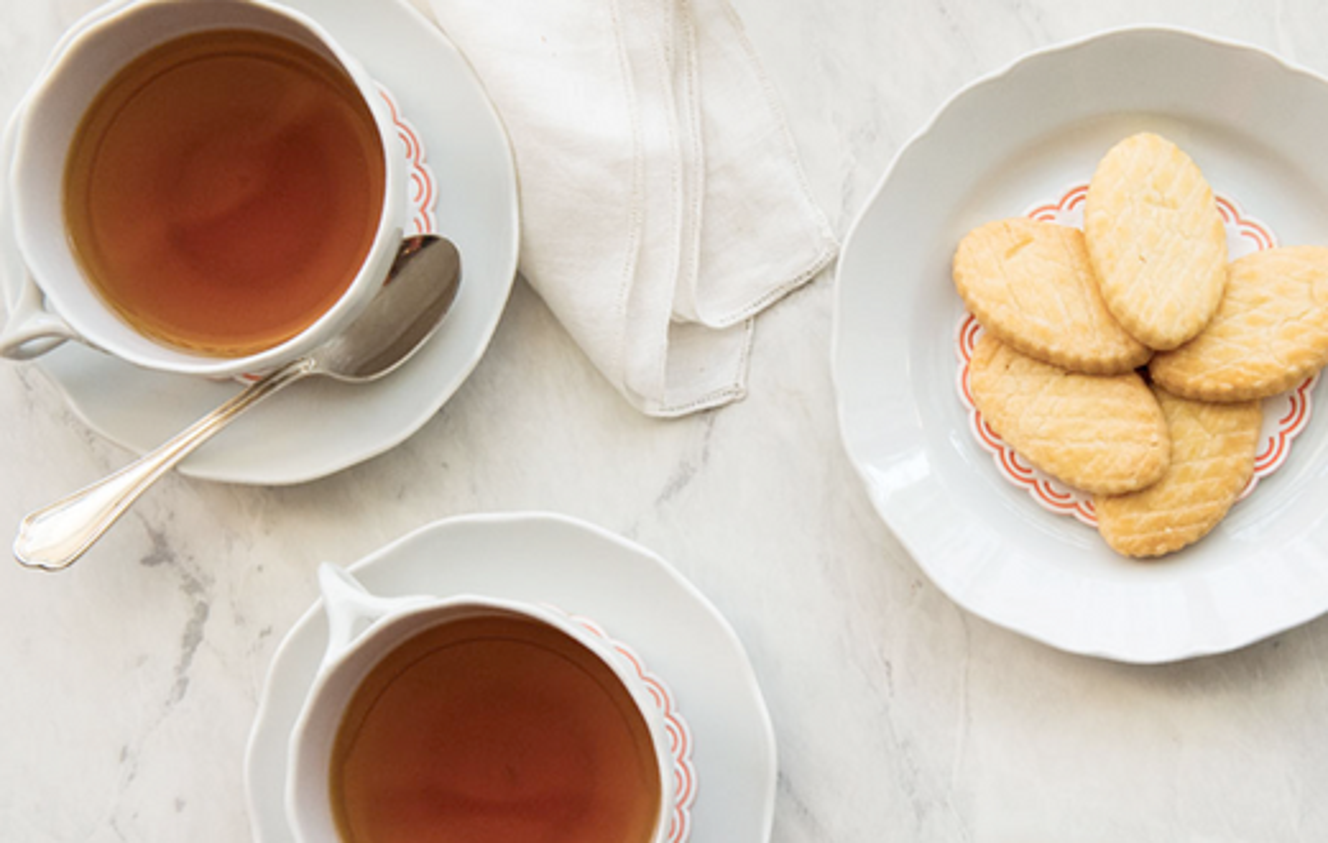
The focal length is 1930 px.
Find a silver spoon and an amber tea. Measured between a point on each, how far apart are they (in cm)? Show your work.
Silver spoon: pixel (335, 358), depth ≈ 50.6 cm
Amber tea: pixel (226, 190), depth ≈ 49.8 cm
Difference across the image ≈ 5.1 cm
Depth difference = 50.6 - 49.8 = 0.8 cm
Total distance = sqrt(difference across the image^2 + depth difference^2) = sqrt(5.1^2 + 0.8^2) = 5.2 cm
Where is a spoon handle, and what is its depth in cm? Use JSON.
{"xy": [128, 484], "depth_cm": 50.9}
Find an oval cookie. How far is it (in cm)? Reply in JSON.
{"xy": [1155, 241], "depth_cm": 50.7}
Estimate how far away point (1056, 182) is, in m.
0.533
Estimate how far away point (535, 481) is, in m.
0.552
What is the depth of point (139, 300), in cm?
49.4
